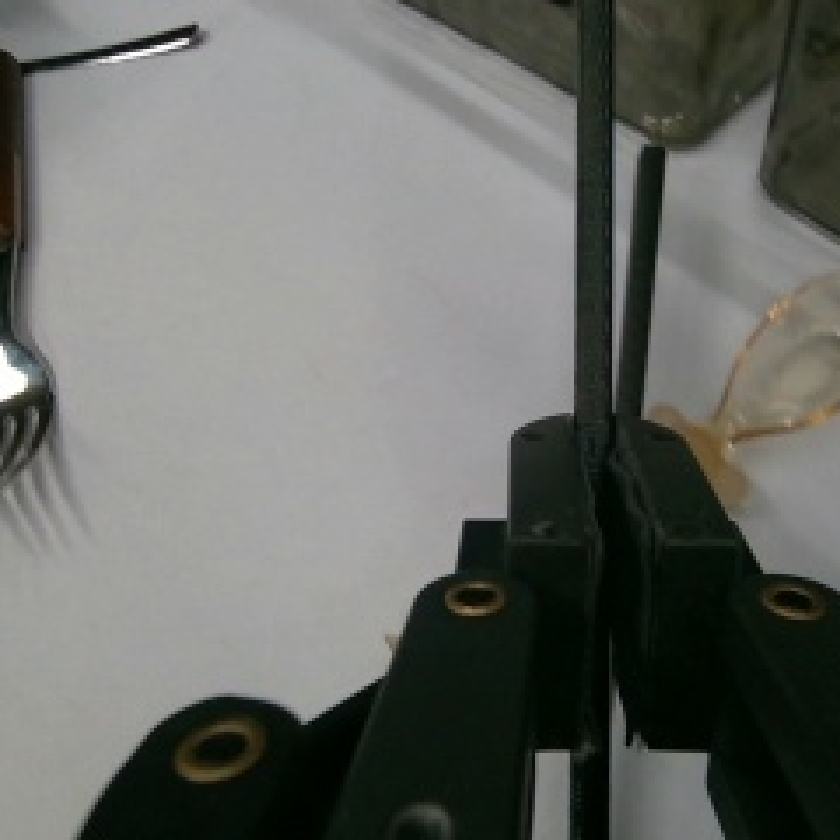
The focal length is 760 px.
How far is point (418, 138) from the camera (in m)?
0.233
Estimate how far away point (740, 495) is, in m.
0.162
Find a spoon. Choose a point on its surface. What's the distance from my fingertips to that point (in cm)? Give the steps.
Where the fingertips would meet: at (574, 464), depth ≈ 11.2 cm
Spoon: at (817, 355), depth ≈ 17.6 cm
Forward = object depth - fingertip depth = 17.6 - 11.2 = 6.4 cm
Right of the fingertips ≈ 6.2 cm
Down from the fingertips ≈ -2.2 cm
Straight-line distance = sqrt(forward^2 + right^2 + down^2) = sqrt(6.4^2 + 6.2^2 + (-2.2)^2) = 9.2 cm
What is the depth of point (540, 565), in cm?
7.5
